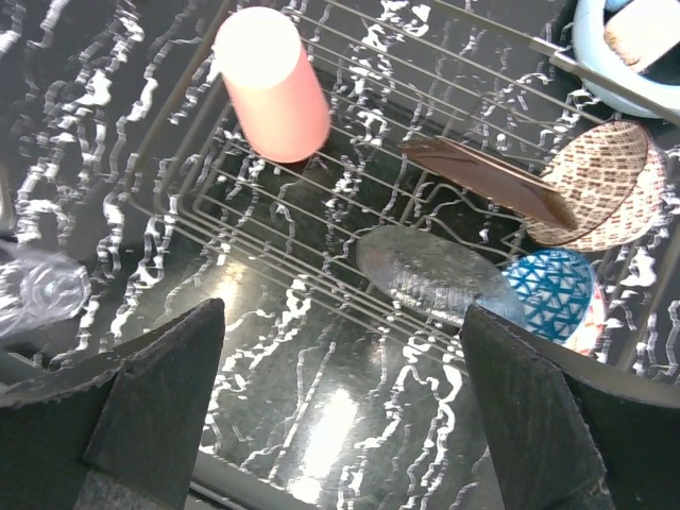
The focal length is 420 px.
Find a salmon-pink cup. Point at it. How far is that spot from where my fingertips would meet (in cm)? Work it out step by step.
Where the fingertips would meet: at (339, 313), depth ≈ 14.9 cm
Salmon-pink cup: at (279, 103), depth ≈ 31.4 cm
Ahead = object depth - fingertip depth = 31.4 - 14.9 = 16.5 cm
Right of the fingertips ≈ -4.7 cm
Down from the fingertips ≈ -13.7 cm
Straight-line distance = sqrt(ahead^2 + right^2 + down^2) = sqrt(16.5^2 + (-4.7)^2 + (-13.7)^2) = 22.0 cm
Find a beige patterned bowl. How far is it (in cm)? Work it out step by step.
Location: (608, 174)
Opposite edges: (585, 251), (611, 122)
Size in the image = sqrt((611 - 585)^2 + (251 - 122)^2) = 132 px
Real size ≈ 11.2 cm
Distance from the camera = focal length * real size / size in the image = 420 * 11.2 / 132 = 35.6 cm
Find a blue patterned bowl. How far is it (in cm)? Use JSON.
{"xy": [554, 282], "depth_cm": 32.8}
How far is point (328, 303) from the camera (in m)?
0.424
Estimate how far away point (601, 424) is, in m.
0.067
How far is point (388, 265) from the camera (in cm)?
31.2
